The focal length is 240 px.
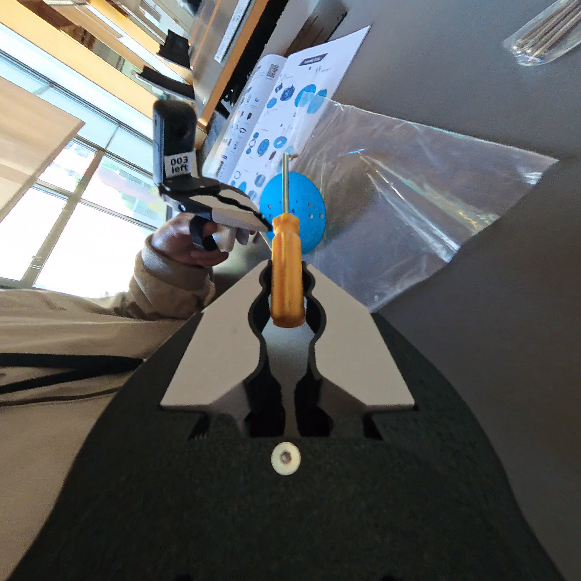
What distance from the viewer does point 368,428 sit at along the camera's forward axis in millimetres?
62

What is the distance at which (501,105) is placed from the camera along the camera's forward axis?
15.3cm

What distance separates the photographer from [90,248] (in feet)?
6.95

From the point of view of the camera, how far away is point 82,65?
10.651 feet

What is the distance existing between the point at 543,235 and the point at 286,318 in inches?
5.32

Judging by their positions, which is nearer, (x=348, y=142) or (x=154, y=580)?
(x=154, y=580)

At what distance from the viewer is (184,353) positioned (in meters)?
0.08

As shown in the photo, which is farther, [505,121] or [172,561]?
[505,121]

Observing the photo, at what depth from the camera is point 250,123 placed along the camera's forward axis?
0.47 meters

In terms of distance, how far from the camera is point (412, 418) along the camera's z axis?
0.06m

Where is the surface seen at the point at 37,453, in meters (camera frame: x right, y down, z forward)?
(-0.208, 0.134, 0.200)

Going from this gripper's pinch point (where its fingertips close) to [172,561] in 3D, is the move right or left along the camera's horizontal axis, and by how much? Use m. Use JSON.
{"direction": "left", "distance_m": 0.018}

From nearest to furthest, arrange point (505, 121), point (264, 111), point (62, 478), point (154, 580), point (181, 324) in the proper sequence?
point (154, 580)
point (505, 121)
point (62, 478)
point (181, 324)
point (264, 111)

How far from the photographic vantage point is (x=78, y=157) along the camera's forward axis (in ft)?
8.98

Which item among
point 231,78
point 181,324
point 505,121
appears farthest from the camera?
point 231,78

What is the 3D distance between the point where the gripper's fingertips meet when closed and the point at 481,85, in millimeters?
181

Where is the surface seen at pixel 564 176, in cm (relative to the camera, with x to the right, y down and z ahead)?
(13.7, -5.7, 12.2)

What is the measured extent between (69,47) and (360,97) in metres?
5.00

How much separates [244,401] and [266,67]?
59.5 cm

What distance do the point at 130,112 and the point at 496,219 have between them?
5.17 meters

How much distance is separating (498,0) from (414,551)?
1.011 feet

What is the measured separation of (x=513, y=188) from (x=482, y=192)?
0.046 ft

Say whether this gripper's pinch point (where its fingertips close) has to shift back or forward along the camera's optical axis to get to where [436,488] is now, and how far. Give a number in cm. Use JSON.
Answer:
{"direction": "back", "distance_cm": 10.7}

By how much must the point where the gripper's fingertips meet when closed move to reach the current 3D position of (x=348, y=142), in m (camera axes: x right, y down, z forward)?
(0.061, -0.139, 0.101)

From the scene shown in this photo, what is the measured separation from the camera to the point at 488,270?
13.5 cm

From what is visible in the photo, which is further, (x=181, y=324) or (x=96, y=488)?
(x=181, y=324)

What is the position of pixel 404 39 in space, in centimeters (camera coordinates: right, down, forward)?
(10.9, -24.0, 23.3)
